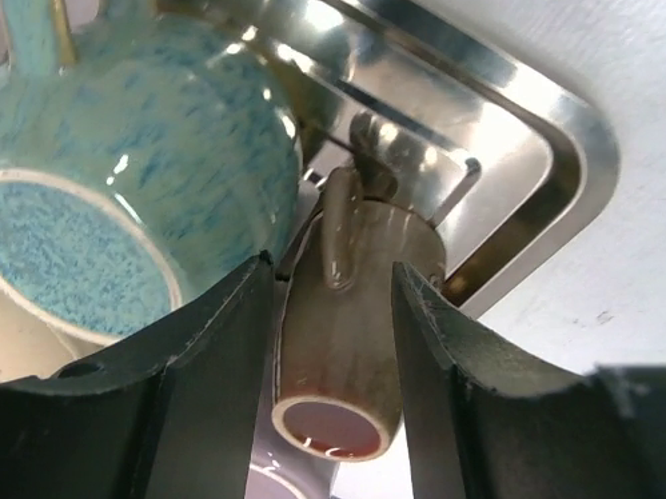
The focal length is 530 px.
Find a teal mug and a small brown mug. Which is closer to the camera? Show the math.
Teal mug: pixel (123, 163), depth ≈ 12.9 cm
Small brown mug: pixel (339, 407), depth ≈ 16.4 cm
Comparison: 12.9 < 16.4
Answer: teal mug
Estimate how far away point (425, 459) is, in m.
0.084
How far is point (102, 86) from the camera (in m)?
0.132
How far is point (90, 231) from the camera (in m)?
0.143
